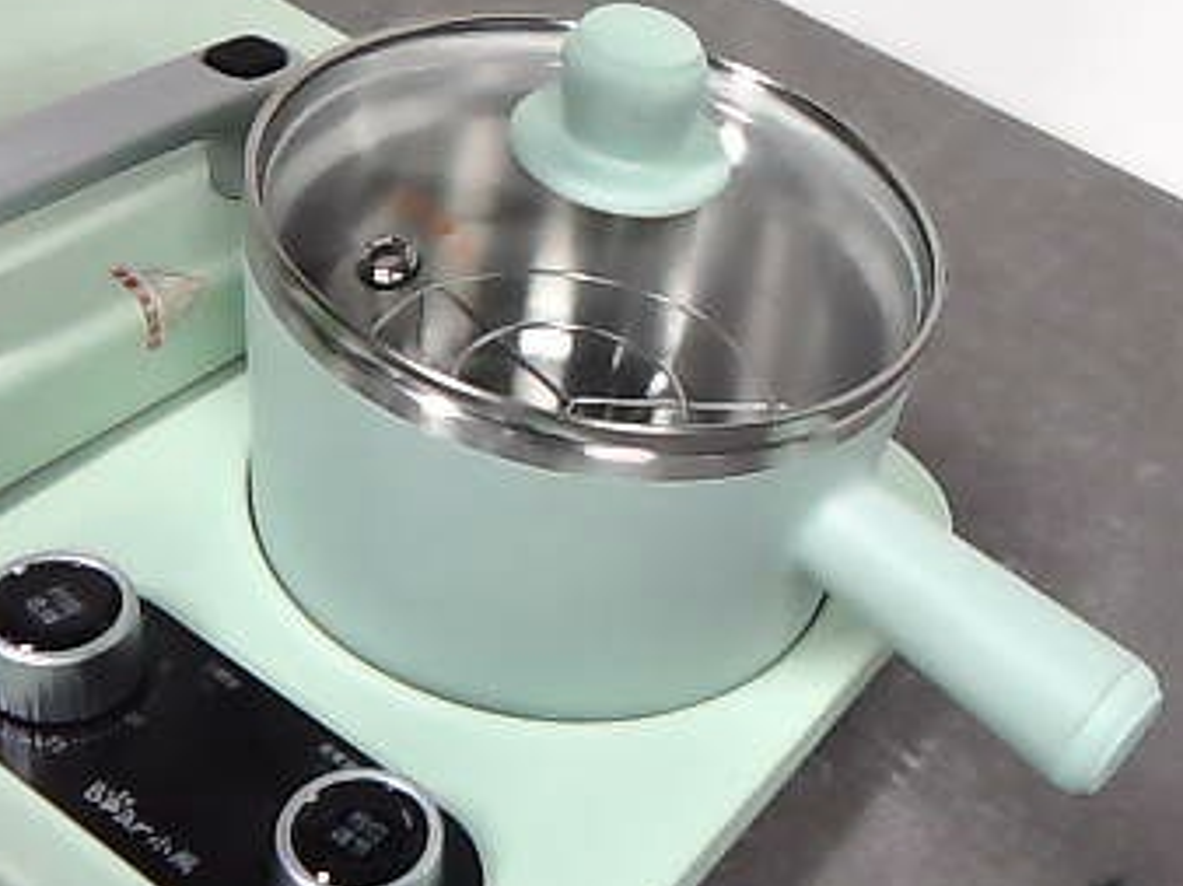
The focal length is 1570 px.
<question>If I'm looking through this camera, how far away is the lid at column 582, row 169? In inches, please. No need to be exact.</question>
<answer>13 in</answer>
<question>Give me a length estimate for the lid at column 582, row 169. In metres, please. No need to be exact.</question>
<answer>0.16 m</answer>
